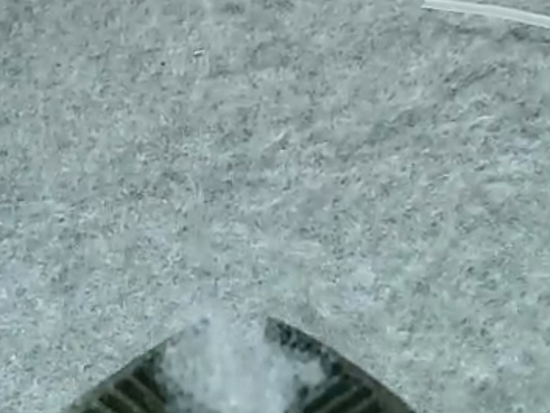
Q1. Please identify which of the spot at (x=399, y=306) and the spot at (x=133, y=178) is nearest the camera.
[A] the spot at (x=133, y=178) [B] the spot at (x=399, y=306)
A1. [B]

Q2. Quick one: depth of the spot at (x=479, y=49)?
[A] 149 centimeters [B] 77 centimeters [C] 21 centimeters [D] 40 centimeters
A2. [C]

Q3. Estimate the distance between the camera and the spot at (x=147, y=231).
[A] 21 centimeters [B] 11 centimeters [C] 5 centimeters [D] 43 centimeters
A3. [A]

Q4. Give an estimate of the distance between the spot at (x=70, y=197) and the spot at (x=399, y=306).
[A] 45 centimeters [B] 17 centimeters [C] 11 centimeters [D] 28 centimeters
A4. [C]

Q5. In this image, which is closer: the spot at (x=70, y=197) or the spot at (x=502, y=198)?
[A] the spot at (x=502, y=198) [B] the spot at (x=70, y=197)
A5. [A]

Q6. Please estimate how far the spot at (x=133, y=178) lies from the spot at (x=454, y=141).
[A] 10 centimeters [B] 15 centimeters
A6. [A]

